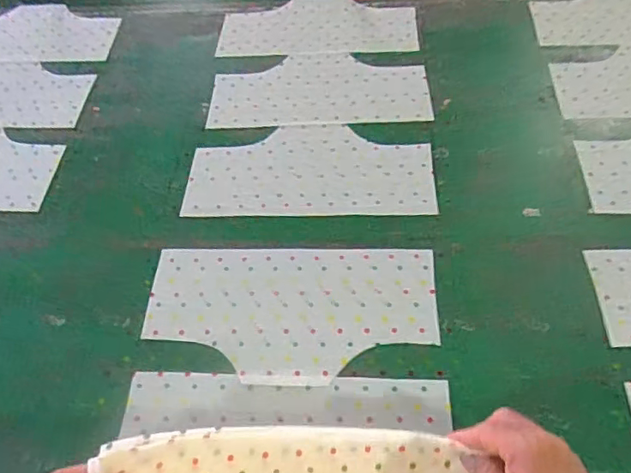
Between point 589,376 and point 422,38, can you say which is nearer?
point 589,376

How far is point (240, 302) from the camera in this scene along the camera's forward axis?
0.625 meters

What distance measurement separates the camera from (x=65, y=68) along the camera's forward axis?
36.31 inches

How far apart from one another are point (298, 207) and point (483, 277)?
0.796ft

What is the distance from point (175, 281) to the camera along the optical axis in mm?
648

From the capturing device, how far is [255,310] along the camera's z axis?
61.8 centimetres

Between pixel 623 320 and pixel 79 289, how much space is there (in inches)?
23.97

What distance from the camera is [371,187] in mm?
718

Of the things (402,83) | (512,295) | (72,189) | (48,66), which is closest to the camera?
(512,295)

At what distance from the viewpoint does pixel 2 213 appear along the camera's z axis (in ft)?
2.406

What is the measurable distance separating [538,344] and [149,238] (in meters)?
0.470

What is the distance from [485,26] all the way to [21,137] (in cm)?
75.6

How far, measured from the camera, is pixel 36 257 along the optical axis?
683mm

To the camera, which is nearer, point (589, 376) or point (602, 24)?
point (589, 376)

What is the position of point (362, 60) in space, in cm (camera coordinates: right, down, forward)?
(7.5, -28.1, 87.8)

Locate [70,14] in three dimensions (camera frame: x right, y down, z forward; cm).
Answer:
(-45.7, -41.5, 102.6)

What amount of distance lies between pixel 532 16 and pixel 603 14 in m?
0.120

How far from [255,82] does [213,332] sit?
0.436 meters

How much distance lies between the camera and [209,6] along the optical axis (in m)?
1.013

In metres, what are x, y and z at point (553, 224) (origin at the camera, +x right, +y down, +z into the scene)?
(0.287, -0.015, 0.663)

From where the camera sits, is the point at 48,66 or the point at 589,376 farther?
the point at 48,66

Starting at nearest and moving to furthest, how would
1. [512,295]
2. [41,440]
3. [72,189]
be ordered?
[41,440] < [512,295] < [72,189]

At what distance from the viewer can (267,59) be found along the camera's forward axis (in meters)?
0.901
